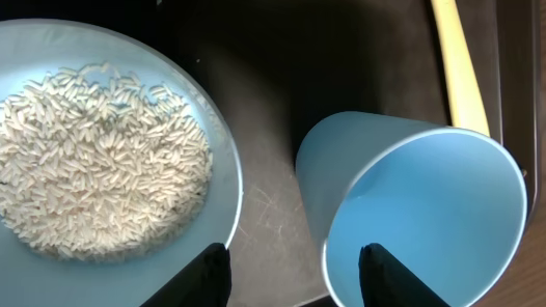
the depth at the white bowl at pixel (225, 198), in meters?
0.150 meters
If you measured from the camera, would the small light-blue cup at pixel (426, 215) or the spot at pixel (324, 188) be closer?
the spot at pixel (324, 188)
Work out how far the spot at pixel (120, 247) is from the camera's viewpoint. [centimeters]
16.8 centimeters
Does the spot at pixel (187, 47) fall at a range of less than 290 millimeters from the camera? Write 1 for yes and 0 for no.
1
